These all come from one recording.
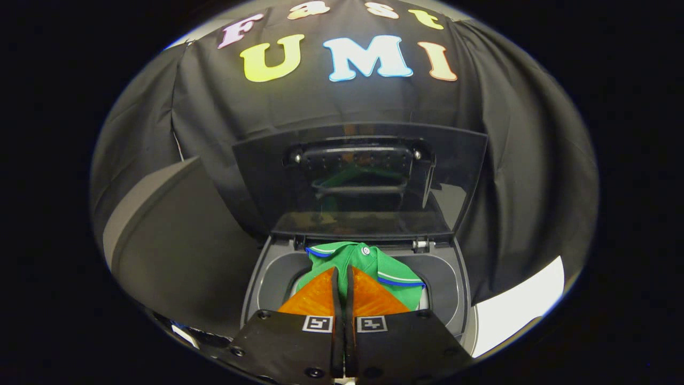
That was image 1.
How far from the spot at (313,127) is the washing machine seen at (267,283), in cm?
30.9 cm
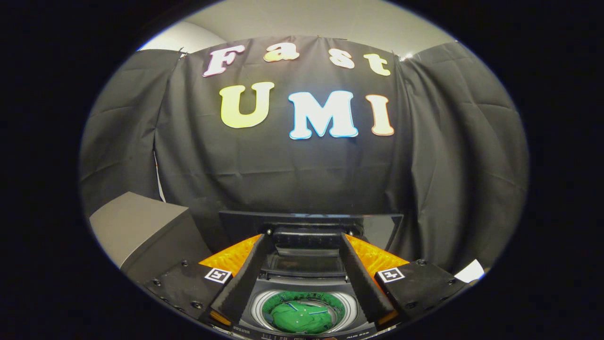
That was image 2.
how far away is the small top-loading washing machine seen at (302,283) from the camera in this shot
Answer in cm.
30.1 cm
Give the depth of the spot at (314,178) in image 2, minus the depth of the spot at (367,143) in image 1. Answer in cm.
61.1 cm
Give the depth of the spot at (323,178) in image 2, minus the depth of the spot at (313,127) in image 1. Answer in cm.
62.1 cm
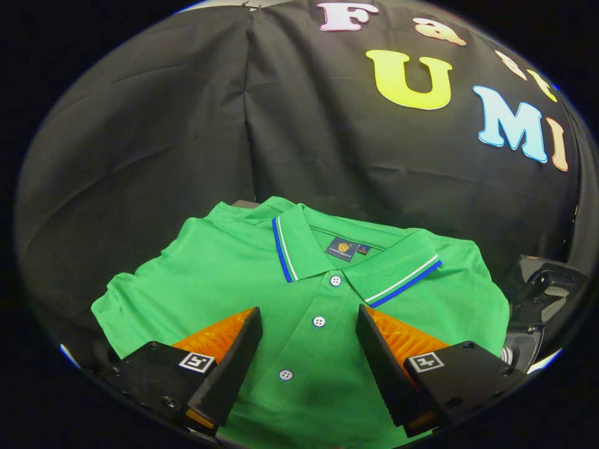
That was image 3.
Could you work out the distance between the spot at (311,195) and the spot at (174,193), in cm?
51.3 cm
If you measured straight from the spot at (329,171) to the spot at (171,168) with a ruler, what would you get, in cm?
55.2 cm
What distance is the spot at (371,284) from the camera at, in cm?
16.0 cm
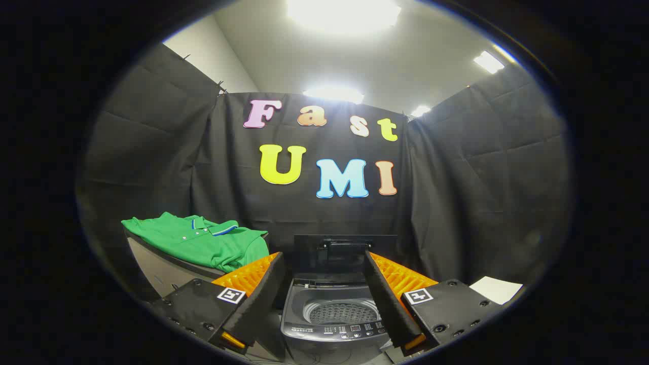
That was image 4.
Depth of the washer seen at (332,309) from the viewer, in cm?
44.2 cm
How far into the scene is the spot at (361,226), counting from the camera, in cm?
110.2 cm
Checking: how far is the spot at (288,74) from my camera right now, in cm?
196.4 cm
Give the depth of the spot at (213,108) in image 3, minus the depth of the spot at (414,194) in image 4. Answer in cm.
-59.7 cm
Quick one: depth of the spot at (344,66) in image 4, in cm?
180.7 cm
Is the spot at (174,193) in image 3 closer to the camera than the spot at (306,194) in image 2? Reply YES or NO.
YES
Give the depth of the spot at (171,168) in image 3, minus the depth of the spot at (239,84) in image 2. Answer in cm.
-20.5 cm
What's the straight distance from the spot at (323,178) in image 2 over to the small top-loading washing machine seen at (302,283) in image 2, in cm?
59.8 cm
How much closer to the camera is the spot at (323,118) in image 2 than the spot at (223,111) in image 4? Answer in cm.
19.5 cm
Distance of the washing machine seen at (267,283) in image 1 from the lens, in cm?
26.8 cm
